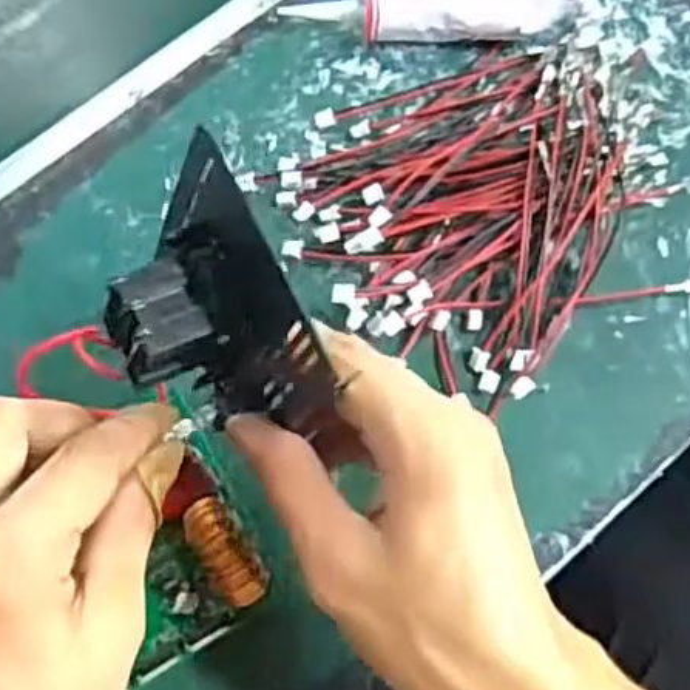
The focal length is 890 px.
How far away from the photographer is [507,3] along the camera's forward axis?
39.6 cm

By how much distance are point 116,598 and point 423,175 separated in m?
0.206

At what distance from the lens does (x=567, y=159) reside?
37.3 centimetres

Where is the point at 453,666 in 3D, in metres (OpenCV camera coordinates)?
(0.030, 0.088, 0.258)

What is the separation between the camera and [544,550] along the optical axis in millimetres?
353

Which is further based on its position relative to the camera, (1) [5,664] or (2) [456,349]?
(2) [456,349]

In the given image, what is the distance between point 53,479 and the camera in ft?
0.826

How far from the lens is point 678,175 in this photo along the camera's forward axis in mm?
388

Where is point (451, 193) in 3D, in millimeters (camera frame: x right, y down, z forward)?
(46, -66, 383)

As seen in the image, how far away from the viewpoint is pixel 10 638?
229 millimetres

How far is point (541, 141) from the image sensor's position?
0.372 meters

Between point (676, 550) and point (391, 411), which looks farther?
point (676, 550)

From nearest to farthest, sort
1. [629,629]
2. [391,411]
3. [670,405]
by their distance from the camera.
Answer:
[391,411]
[670,405]
[629,629]

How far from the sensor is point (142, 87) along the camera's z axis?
41.3 cm

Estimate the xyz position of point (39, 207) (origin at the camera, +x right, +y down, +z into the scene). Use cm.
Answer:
(-13.8, -6.2, 39.8)

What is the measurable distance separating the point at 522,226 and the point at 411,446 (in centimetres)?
14.5

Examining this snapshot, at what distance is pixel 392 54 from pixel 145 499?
23.9 centimetres

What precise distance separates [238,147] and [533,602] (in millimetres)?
234

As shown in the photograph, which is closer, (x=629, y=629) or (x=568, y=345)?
(x=568, y=345)

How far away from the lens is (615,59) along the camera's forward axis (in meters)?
0.403

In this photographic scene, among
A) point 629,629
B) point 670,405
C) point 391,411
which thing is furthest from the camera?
point 629,629

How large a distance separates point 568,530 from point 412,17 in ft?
0.758

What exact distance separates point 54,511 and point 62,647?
0.034m
